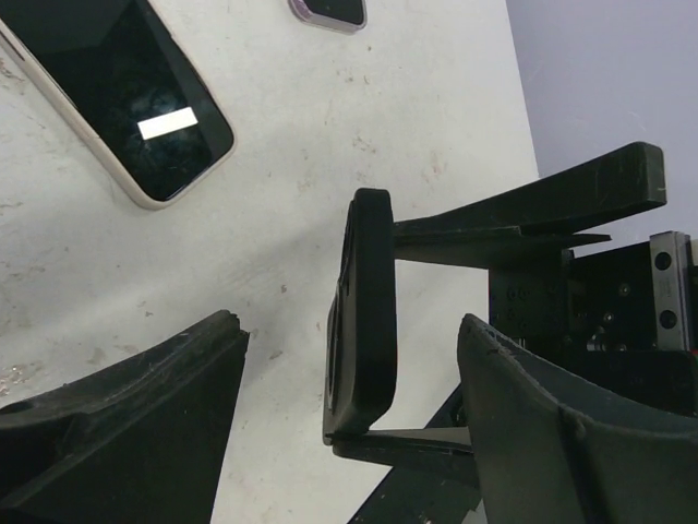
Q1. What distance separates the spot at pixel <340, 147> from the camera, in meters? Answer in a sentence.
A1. From where the picture was taken, the spot at pixel <340, 147> is about 0.370 m away.

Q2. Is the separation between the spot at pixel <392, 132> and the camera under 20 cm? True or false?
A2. false

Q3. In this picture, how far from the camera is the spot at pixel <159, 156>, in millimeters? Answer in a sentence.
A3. The camera sees the spot at pixel <159, 156> at a depth of 253 mm.

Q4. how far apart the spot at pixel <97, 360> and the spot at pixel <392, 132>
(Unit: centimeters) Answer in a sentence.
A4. The spot at pixel <392, 132> lies at a distance from the spot at pixel <97, 360> of about 29.4 cm.

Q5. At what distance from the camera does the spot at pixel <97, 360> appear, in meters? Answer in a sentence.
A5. The spot at pixel <97, 360> appears at a camera distance of 0.238 m.

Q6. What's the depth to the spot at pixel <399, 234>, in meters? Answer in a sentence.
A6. Along the camera's viewing axis, the spot at pixel <399, 234> is 0.195 m out.

